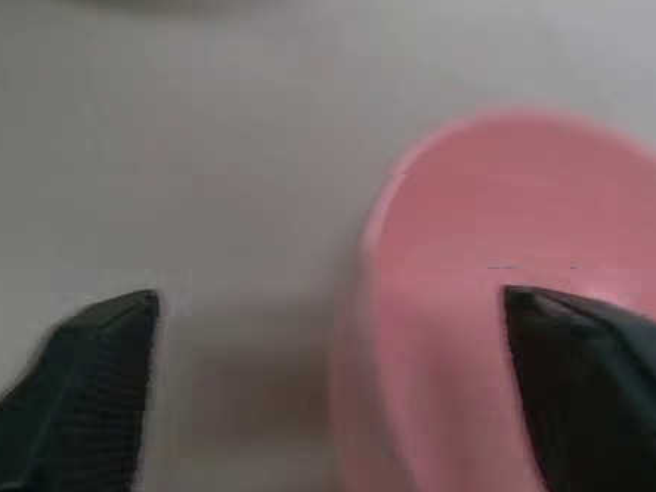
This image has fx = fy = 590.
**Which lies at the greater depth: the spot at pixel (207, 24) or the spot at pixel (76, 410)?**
spot at pixel (207, 24)

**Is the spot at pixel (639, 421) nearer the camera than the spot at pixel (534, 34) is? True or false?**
true

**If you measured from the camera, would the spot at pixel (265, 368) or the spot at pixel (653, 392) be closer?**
spot at pixel (653, 392)

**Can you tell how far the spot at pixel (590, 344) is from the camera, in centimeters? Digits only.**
7.5

